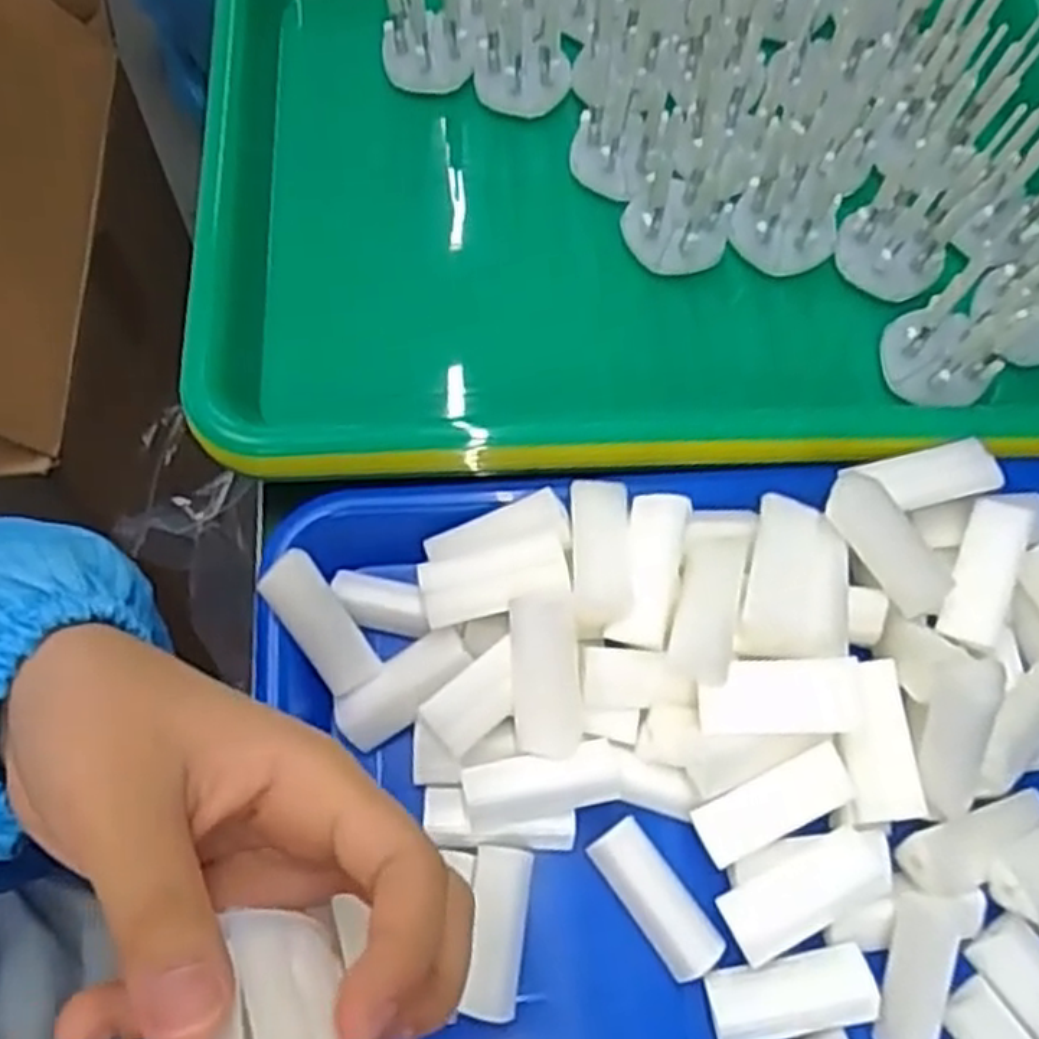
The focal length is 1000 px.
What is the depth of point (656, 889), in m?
0.29
